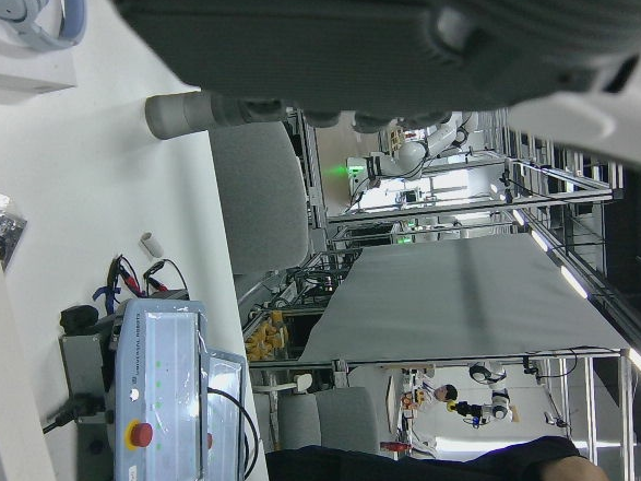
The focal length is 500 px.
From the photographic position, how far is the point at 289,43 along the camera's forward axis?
0.09 m

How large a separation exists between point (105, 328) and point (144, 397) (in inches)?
4.17

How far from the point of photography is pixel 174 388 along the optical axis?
2.432 ft

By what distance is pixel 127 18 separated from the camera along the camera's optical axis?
0.285 feet

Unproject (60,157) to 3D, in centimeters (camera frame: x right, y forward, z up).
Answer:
(-36.2, 70.3, 11.5)

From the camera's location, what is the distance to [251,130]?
1.18 m

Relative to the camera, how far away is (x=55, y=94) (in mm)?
700

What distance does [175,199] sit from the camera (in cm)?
94.9

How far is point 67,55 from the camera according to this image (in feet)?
2.08

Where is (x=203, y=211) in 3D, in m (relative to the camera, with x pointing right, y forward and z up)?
(-0.240, 1.039, 0.060)

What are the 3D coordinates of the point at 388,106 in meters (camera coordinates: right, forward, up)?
(0.014, 0.106, 0.028)

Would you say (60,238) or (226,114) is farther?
(226,114)

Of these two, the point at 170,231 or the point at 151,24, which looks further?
the point at 170,231

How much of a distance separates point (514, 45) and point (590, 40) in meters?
0.01

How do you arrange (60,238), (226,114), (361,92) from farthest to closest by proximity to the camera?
1. (226,114)
2. (60,238)
3. (361,92)

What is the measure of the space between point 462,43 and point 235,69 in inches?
1.65

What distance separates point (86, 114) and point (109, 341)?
0.34 metres

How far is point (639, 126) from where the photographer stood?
96 millimetres

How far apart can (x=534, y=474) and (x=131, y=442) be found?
1.02 meters

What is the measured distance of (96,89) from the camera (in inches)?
30.57

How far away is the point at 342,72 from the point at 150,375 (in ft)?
2.23

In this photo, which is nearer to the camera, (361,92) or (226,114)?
(361,92)

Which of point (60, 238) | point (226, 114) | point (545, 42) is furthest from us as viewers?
point (226, 114)
